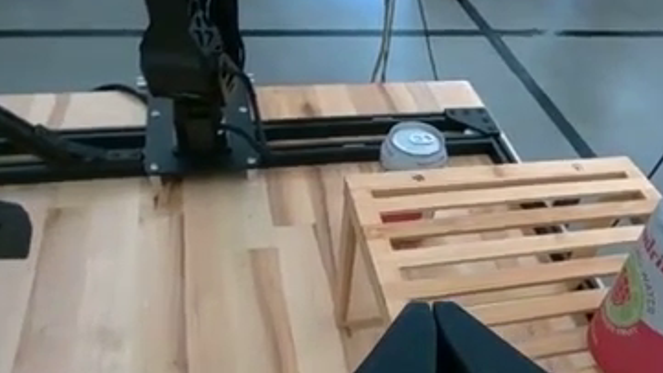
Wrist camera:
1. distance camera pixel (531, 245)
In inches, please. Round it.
16
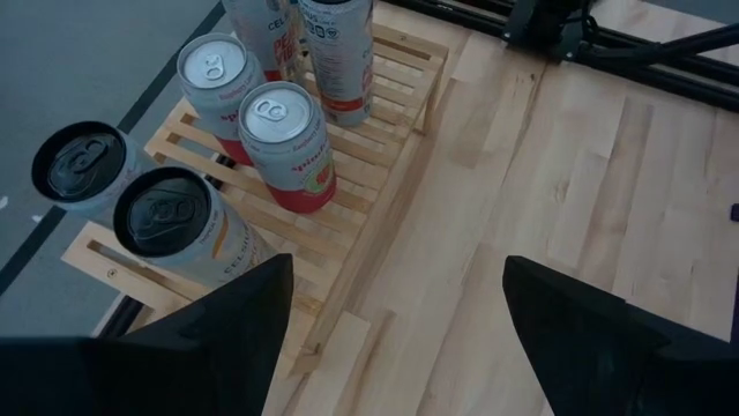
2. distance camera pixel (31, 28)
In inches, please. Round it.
71
